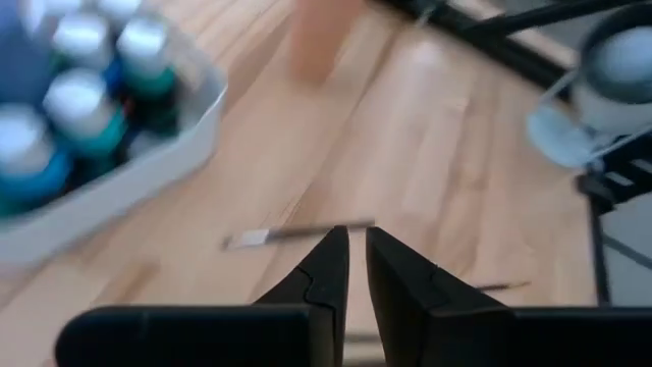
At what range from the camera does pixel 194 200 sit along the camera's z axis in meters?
0.284

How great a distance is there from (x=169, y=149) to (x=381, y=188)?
0.206 meters

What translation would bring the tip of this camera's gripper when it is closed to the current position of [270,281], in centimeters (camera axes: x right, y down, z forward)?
(-5.8, 5.9, 16.0)

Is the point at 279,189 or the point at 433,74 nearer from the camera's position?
the point at 279,189

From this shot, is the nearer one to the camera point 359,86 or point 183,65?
point 183,65

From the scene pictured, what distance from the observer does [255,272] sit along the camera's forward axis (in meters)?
0.270

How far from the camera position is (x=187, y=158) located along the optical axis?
10.65 inches

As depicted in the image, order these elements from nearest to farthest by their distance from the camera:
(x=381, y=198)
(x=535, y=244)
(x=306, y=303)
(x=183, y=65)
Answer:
(x=306, y=303)
(x=183, y=65)
(x=381, y=198)
(x=535, y=244)

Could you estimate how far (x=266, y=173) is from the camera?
0.318 metres

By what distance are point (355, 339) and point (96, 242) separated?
8.42 inches

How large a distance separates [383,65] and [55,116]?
0.377 meters

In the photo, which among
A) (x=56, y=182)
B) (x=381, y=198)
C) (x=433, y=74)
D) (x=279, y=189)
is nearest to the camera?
(x=56, y=182)

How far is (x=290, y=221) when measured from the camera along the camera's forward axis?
301 millimetres

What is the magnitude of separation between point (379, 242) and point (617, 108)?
1.369ft

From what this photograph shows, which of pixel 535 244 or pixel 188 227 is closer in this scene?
pixel 188 227

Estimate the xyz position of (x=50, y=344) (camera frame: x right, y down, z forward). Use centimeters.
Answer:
(-17.9, 10.1, 21.0)

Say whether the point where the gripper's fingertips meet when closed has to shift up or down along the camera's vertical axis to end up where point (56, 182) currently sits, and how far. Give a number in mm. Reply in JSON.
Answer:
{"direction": "up", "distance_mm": 21}

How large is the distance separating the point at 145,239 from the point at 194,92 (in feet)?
0.422

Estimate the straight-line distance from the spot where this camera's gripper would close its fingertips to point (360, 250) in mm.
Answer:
203

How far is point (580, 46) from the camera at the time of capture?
1.226 feet

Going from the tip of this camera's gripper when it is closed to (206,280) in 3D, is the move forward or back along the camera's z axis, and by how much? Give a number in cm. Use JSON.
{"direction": "forward", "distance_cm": 14.6}

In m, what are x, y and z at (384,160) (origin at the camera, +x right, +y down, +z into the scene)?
(0.063, -0.029, 0.370)

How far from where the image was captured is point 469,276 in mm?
328

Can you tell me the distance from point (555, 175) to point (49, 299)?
0.557 m

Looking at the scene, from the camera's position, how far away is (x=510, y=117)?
19.01 inches

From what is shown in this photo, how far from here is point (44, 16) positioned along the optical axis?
21.0cm

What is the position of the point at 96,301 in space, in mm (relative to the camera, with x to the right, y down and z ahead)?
(-163, 80, 228)
